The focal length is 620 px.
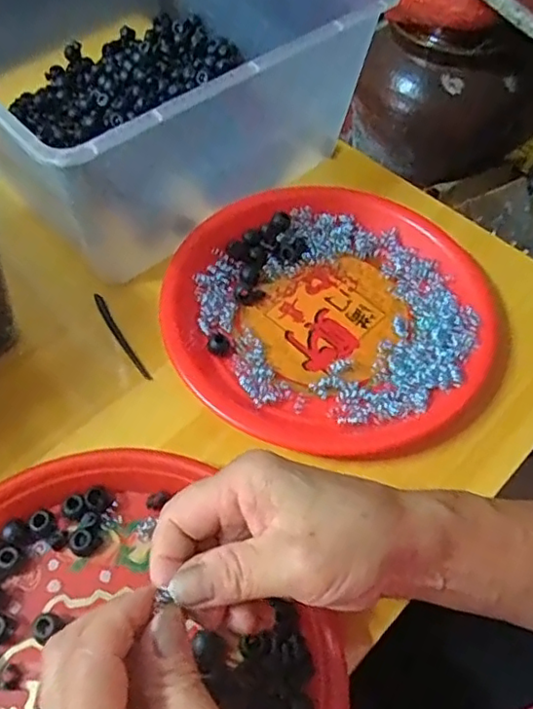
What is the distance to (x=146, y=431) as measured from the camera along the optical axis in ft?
1.328

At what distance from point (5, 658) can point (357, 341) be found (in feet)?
0.955

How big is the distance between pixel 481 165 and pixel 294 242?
97.8 cm

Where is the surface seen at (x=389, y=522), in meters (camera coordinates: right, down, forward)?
(0.050, 0.068, 0.251)

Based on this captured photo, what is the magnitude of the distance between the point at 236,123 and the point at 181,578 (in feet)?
1.358

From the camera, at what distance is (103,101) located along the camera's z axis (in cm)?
56.2

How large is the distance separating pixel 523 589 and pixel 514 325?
22.3 cm

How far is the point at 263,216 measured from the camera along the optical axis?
1.611 ft

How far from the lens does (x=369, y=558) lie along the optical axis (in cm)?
24.3

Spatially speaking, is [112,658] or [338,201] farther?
[338,201]

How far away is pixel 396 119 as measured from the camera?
1.057 metres

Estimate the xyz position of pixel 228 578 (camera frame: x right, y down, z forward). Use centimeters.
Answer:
(-1.5, 8.9, 24.6)

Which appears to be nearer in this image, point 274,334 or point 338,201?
point 274,334

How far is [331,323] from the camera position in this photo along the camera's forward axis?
0.453 meters

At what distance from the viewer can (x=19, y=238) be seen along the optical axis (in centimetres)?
52.8

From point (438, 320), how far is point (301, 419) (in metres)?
0.125

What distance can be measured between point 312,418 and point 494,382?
13.0 cm

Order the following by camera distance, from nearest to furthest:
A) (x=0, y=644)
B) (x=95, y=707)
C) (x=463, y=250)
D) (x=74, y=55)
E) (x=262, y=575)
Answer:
(x=95, y=707), (x=262, y=575), (x=0, y=644), (x=463, y=250), (x=74, y=55)

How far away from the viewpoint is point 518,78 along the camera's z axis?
0.988 meters

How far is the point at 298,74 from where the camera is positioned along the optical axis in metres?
0.502

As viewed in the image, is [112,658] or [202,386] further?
[202,386]

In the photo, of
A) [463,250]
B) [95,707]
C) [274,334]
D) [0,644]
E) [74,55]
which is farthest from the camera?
[74,55]

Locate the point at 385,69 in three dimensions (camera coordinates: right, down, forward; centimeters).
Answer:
(19.4, -46.6, 101.5)
